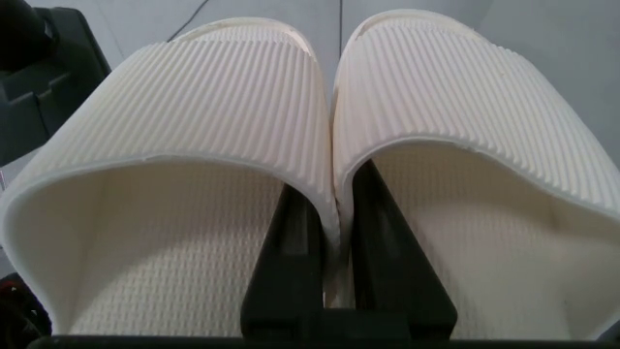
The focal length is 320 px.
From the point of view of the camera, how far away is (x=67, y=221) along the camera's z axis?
0.361 ft

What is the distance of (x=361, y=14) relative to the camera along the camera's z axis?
0.510 meters

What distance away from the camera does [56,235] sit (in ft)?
0.347

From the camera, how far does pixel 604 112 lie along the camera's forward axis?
1.105 ft

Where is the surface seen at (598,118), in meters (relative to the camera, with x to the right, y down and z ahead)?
(0.310, -0.058, 0.337)

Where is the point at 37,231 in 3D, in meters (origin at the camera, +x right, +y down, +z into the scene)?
(-0.085, 0.018, 0.098)

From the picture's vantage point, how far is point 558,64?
1.203 ft

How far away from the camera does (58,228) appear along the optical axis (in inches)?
4.21

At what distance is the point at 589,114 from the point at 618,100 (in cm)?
3.2

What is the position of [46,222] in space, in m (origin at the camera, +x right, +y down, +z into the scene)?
(-0.085, 0.016, 0.101)

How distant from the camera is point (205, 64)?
0.113 meters

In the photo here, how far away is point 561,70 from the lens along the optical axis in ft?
1.194

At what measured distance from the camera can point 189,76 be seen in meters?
0.109
